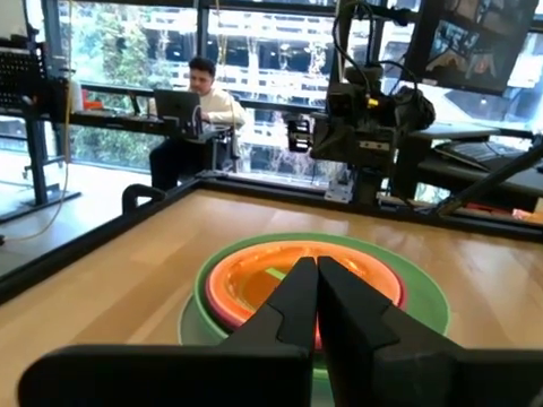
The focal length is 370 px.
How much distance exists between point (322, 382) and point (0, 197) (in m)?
3.464

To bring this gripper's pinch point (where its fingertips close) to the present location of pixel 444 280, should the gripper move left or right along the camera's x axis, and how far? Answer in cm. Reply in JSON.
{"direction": "right", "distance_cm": 23.5}

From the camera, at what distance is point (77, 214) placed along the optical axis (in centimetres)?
275.2

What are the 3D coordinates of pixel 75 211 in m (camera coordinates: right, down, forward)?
(-1.487, 0.064, 2.795)

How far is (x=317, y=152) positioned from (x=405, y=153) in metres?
0.570

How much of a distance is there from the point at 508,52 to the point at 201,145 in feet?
5.547

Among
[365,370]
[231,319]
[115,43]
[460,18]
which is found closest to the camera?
[365,370]

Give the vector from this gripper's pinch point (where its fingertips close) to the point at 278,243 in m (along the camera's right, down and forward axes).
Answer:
(-0.003, 0.028, 0.331)

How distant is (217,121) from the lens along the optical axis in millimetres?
2469

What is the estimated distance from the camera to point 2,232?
2.374m

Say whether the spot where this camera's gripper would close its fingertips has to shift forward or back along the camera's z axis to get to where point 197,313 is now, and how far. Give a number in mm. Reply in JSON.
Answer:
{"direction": "forward", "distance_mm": 282}

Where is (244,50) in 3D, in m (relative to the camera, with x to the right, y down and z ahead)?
(-0.207, -1.205, 2.889)

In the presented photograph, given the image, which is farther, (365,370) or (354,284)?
(354,284)

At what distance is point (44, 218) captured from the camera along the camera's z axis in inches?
103.03

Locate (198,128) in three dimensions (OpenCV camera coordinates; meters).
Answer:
(-0.440, -0.455, 2.232)

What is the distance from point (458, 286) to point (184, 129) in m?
1.888

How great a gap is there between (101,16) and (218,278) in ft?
10.912

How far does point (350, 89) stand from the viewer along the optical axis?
0.572 meters

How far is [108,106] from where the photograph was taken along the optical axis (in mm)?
2482

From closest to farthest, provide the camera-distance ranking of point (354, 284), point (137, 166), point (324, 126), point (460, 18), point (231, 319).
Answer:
point (354, 284) < point (231, 319) < point (324, 126) < point (460, 18) < point (137, 166)

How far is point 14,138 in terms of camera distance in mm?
3278

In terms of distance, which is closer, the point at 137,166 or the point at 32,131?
the point at 32,131

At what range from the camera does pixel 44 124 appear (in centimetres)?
273.0

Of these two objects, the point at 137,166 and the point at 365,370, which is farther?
the point at 137,166

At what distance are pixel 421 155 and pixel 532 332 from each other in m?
0.691

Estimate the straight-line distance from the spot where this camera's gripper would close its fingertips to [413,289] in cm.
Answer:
34.6

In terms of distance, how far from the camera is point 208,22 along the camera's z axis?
287.0 cm
